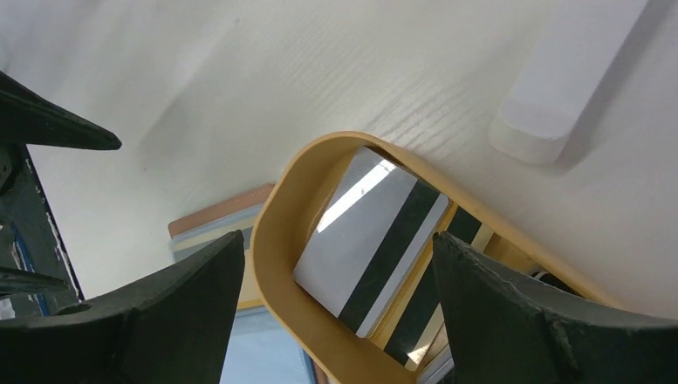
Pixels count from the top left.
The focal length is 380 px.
Operator: please estimate depth for the spot at <497, 39>
[centimetres] Answer in JSON.
Robot: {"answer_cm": 18.0}
Operator: Straight-line distance, the spot at <201, 299> to the spot at <71, 26>? [centimetres] Answer in JSON.
Robot: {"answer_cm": 38.8}
Operator: The spot at <201, 299> vs the spot at <208, 92>: is the first one nearer the camera? Answer in JSON.
Robot: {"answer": true}
Operator: Depth to the spot at <173, 235>, please. [centimetres] Answer in JSON.
Robot: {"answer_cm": 28.2}
Operator: Which is farther away in this picture, the spot at <159, 240> or the spot at <71, 26>? Answer in JSON.
Robot: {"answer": "spot at <71, 26>"}
Operator: Tell me how far it is between the spot at <208, 92> and the spot at <497, 39>. [centimetres] Answer in JSON.
Robot: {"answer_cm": 19.4}
Operator: Compute the depth of the spot at <46, 232> in camera coordinates. [centimetres] Answer in JSON.
Robot: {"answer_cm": 37.8}
